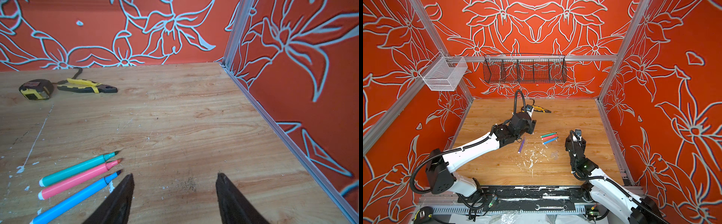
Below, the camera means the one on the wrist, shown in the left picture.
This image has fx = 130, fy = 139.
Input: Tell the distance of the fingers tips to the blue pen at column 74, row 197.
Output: About 0.203 m
